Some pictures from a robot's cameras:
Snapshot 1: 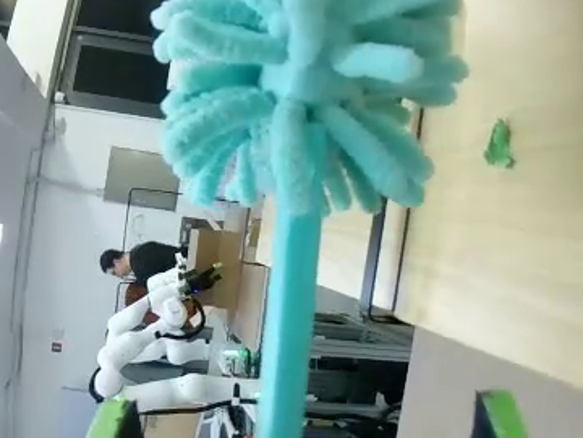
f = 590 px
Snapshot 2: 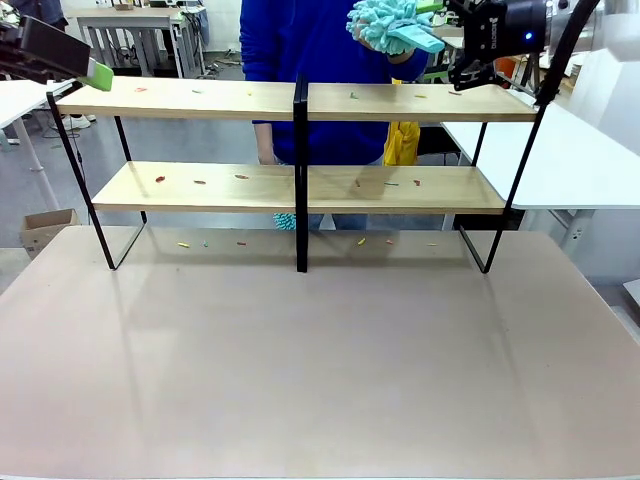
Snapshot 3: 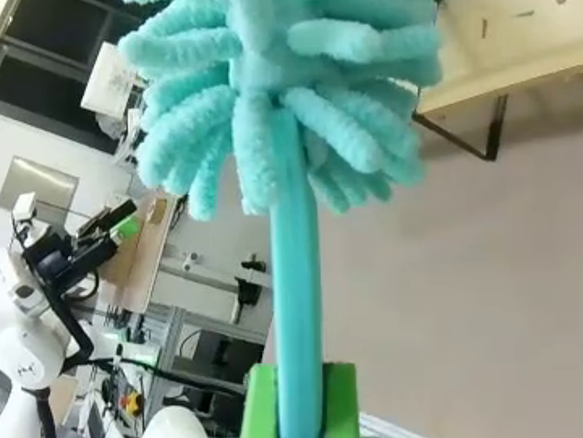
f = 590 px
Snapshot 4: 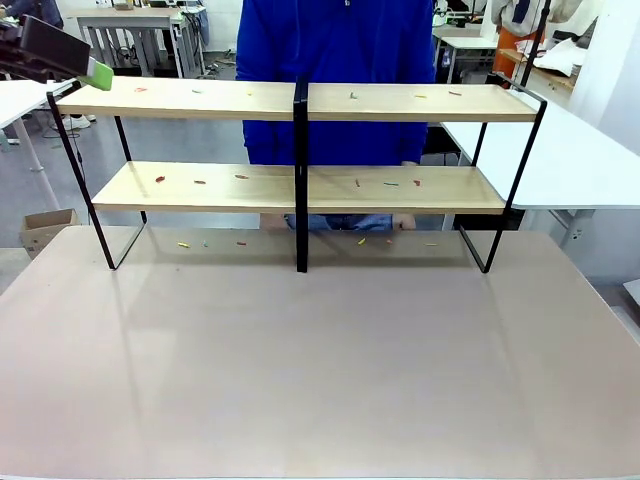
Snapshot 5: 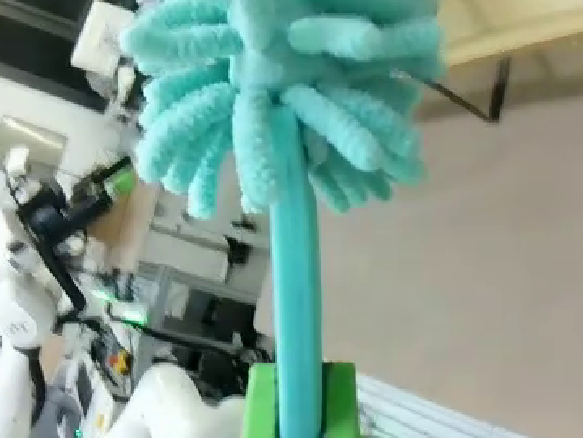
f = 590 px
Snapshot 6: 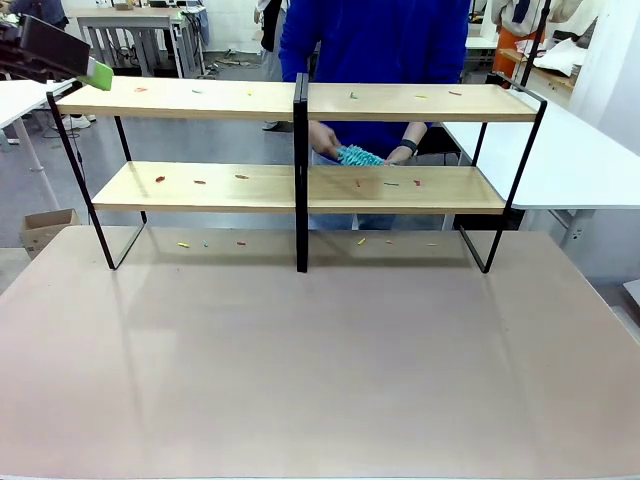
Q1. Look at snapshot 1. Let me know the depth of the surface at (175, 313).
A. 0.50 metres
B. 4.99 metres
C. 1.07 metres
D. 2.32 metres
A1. D. 2.32 metres

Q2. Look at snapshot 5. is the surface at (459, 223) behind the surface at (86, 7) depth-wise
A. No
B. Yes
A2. A. No

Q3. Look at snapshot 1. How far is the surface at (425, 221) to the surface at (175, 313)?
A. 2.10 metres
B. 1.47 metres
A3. A. 2.10 metres

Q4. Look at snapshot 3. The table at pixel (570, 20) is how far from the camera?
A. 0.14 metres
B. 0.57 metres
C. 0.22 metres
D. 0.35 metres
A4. B. 0.57 metres

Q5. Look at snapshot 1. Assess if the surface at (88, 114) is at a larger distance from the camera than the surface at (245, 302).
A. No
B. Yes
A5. B. Yes

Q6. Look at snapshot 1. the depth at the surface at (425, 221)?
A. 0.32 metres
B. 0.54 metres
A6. A. 0.32 metres

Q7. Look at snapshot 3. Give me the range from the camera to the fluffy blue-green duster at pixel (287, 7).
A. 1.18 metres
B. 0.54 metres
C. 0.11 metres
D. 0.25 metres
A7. C. 0.11 metres

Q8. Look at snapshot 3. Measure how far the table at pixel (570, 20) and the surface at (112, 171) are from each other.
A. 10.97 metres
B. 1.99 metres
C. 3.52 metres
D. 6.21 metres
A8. D. 6.21 metres

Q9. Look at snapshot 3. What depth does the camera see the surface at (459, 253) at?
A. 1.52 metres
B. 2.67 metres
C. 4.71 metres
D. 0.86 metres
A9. D. 0.86 metres

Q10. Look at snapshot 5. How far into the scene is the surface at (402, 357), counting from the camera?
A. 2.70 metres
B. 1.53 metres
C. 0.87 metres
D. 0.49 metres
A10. C. 0.87 metres

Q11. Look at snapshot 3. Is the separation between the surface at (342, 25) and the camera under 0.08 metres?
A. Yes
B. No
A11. B. No

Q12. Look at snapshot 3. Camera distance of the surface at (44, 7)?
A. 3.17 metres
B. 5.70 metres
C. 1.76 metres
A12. B. 5.70 metres

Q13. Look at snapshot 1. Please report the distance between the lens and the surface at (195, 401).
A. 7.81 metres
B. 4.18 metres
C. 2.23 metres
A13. C. 2.23 metres

